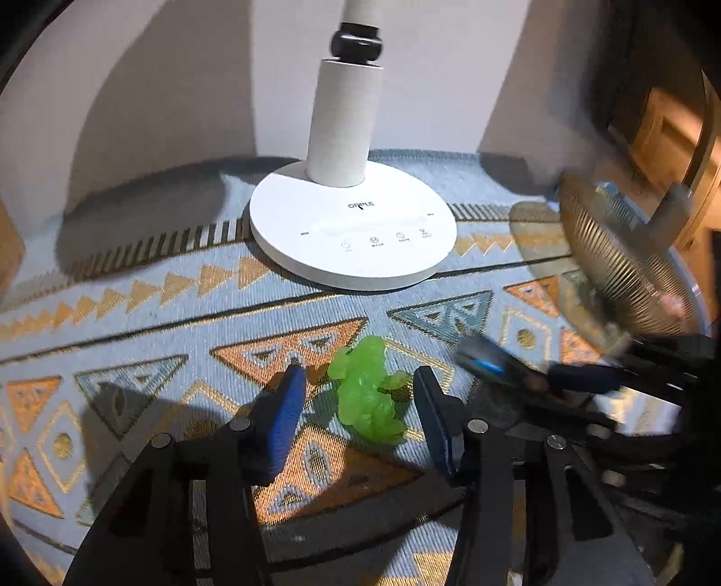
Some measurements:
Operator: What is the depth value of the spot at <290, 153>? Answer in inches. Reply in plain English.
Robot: Along the camera's viewing axis, the spot at <290, 153> is 9.5 inches out.
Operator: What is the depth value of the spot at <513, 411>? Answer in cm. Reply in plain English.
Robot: The spot at <513, 411> sits 12.9 centimetres from the camera.
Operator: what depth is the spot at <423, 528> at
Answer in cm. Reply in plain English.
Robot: From the viewpoint of this photo, the spot at <423, 528> is 8.9 centimetres away.
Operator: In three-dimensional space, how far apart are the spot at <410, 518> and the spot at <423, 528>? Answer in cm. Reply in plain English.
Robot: The distance from the spot at <410, 518> to the spot at <423, 528> is 0.9 centimetres.
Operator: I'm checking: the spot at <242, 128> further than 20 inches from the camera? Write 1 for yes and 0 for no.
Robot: 0
